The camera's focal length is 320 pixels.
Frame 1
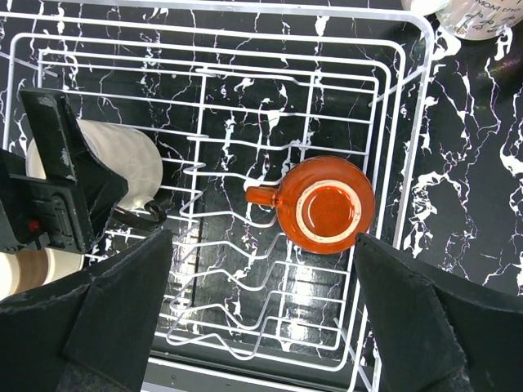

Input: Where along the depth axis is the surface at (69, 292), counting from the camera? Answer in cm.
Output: Roughly 8.0 centimeters
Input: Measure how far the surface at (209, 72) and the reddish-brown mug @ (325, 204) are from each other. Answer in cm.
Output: Roughly 20.5 centimeters
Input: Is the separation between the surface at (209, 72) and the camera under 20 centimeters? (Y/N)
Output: N
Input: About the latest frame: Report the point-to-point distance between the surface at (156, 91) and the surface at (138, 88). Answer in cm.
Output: Roughly 2.3 centimeters
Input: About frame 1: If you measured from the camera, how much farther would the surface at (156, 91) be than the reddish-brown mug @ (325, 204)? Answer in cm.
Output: Roughly 11.2 centimeters
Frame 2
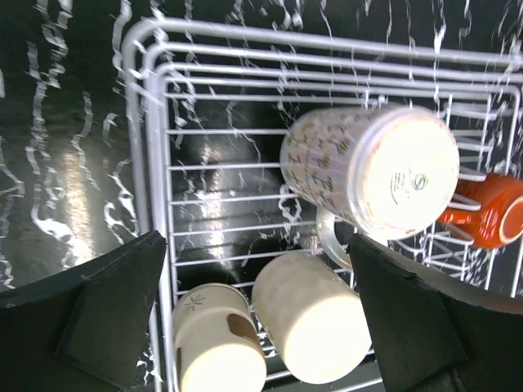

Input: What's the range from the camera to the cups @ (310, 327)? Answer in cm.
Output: Roughly 24.2 centimeters
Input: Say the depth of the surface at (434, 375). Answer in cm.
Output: Roughly 8.0 centimeters
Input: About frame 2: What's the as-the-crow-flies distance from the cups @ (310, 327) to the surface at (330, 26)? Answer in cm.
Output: Roughly 28.1 centimeters
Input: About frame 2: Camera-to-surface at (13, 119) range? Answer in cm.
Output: Roughly 24.6 centimeters
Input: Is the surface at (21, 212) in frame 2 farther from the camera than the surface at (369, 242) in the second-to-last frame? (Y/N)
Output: Y
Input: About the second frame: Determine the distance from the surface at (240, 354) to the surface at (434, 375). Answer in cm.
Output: Roughly 17.8 centimeters
